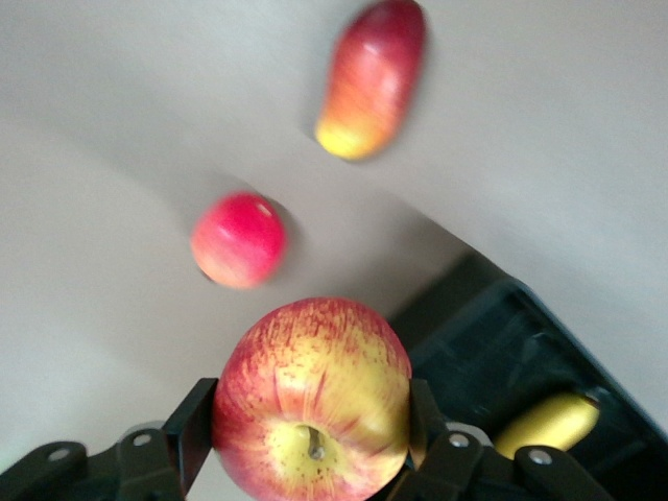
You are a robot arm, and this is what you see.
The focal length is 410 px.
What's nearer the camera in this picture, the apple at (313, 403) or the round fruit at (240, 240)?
the apple
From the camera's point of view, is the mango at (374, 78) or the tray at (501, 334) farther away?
the tray
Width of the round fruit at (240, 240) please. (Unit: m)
roughly 0.078 m
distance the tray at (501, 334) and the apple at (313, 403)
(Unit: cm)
roughly 33.5 cm
